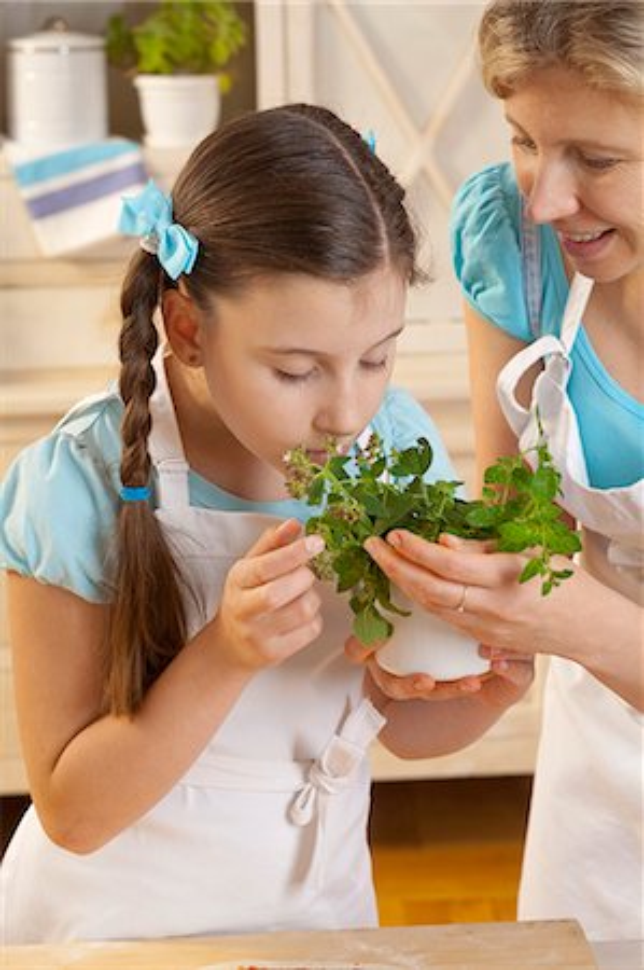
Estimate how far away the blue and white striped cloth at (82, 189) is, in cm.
295.0
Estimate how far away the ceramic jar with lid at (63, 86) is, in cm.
299.8
